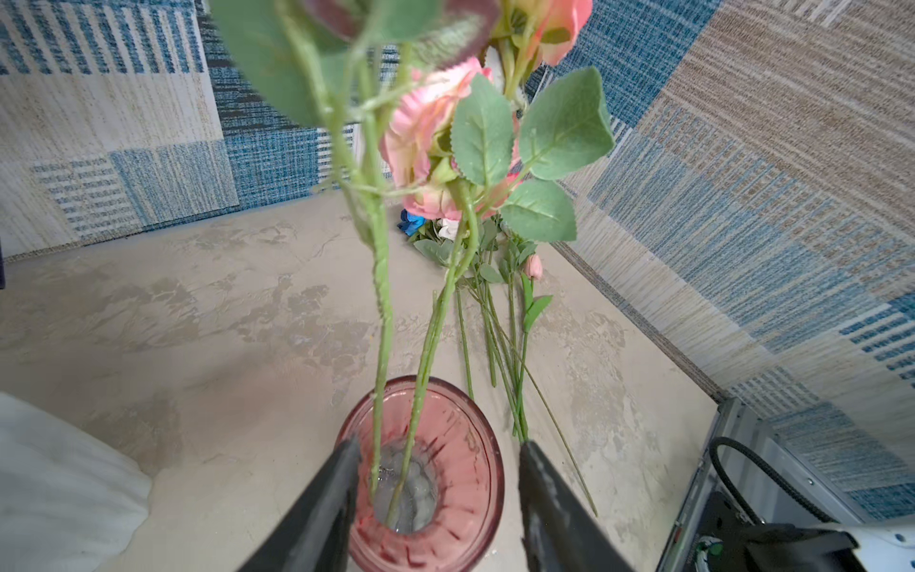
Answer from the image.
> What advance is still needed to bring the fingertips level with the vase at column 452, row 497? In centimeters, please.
Roughly 6.2 centimeters ahead of the tips.
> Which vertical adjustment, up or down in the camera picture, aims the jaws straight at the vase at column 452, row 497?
Direction: down.
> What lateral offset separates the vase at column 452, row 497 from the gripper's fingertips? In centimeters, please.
About 1.0 centimeters right.
